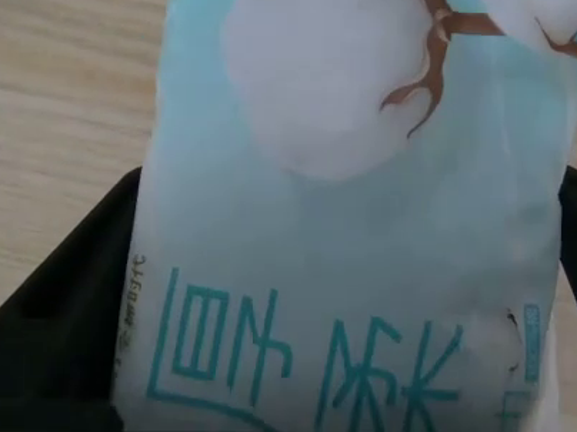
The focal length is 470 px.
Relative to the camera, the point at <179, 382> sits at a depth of 8.0 cm.
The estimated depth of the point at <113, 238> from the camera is 9.2 cm.
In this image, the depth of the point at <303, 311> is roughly 7.8 cm.
